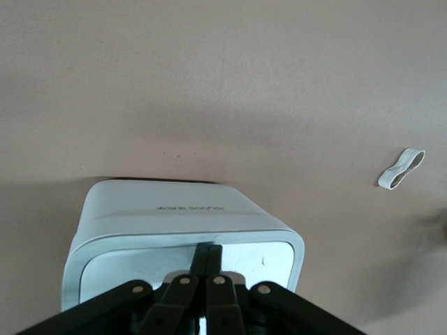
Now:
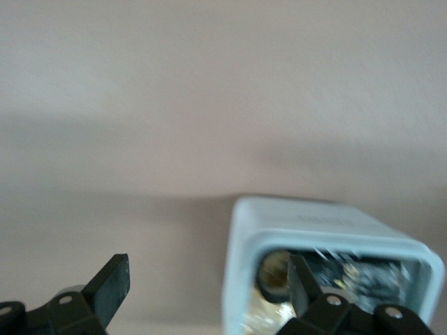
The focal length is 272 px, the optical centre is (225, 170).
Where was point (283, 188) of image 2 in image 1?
[151, 168]
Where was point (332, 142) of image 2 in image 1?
[209, 113]
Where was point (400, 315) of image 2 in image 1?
on the gripper
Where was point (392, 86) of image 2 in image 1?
[272, 52]
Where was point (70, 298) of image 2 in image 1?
on the gripper
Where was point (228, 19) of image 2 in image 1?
out of view
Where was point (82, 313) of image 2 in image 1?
on the gripper
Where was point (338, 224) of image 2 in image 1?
[206, 215]
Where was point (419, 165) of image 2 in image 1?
[296, 140]
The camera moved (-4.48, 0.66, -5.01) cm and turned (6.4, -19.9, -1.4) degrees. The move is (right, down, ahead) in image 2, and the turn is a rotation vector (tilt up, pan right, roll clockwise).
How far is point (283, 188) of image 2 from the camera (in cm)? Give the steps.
Same point in image 1: (151, 168)
Lens distortion: small
Without the rotation = (151, 168) rotated by (-6.4, 19.9, 1.4) degrees = (247, 198)
Parallax in x = 247 - 283 = -36 px
Pixels from centre = 247 - 225 = 22 px
Depth = (focal length × move right - pixels from centre × move ahead) / parallax = (272 × (-4.48) - 22 × (-5.01)) / (-36) = (-1218.56 - (-110.22)) / (-36) = -1108.34 / (-36) = 30.8 cm
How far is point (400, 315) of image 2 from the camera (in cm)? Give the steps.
Same point in image 1: it moves with the camera, so can't triangulate
Estimated depth ≈ 9.3 cm
